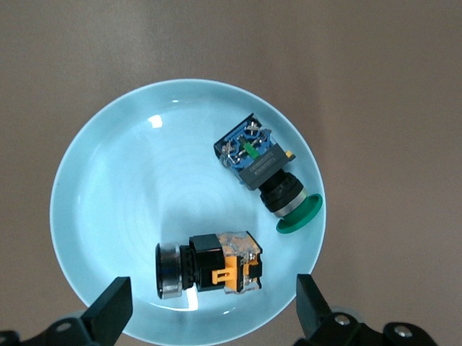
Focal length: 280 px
gripper tip distance to the green button at (255,161) (mm) ... 76
the plate at (86,166) side relative to gripper (left/right) ... left
the switch at (216,263) vertical misalignment, end effector frame (mm; use signs: + is down) ... -8
